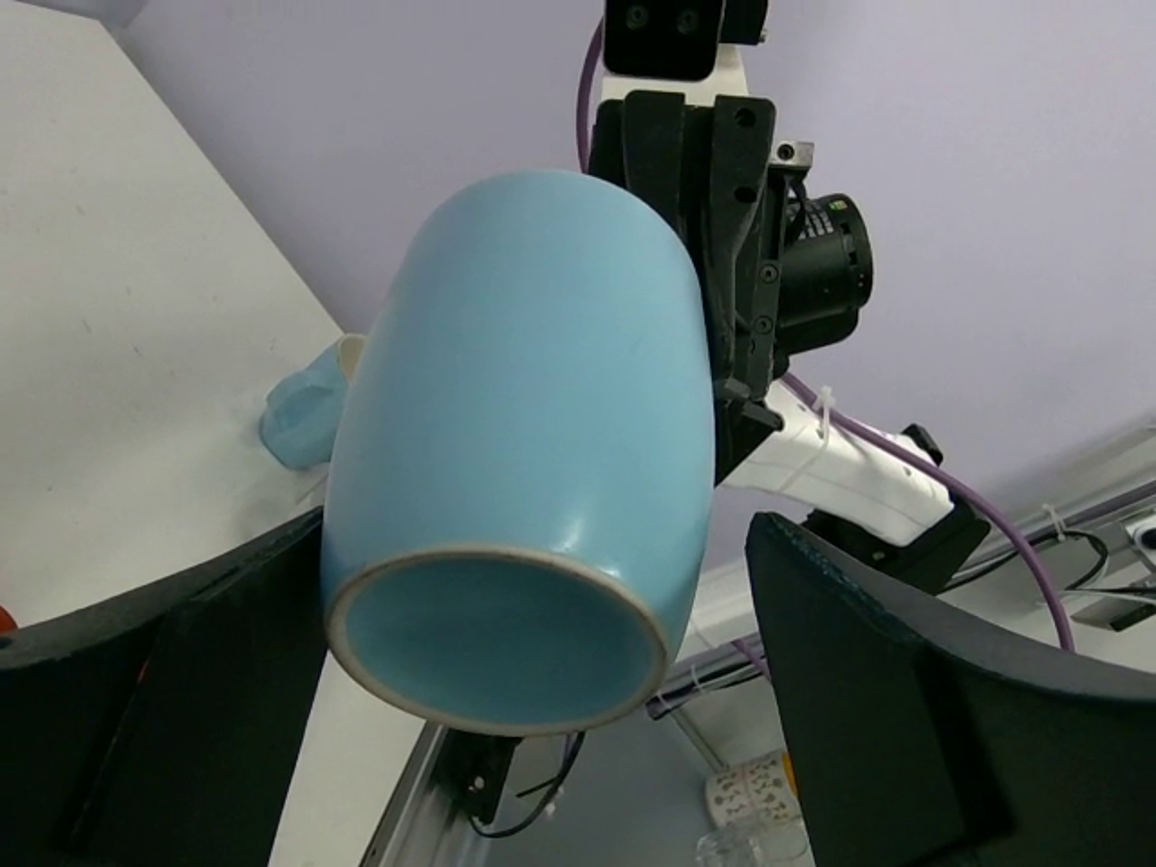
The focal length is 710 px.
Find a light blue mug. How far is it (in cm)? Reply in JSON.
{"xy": [524, 465], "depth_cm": 10.4}
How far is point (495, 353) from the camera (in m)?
0.115
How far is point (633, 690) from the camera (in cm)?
12.1
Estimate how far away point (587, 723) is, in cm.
12.8
